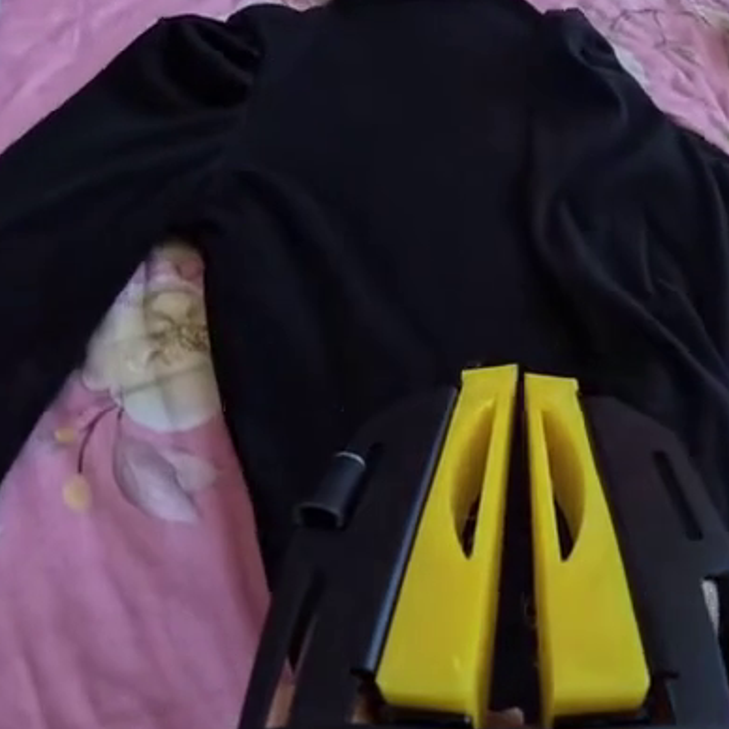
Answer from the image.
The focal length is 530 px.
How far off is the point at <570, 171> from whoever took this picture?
336mm
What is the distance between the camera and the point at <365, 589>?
74mm
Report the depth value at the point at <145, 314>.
265mm
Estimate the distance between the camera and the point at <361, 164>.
322mm
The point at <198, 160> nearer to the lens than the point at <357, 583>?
No
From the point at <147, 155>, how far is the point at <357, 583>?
308mm
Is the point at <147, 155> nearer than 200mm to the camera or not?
No
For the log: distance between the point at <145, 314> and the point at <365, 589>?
228mm
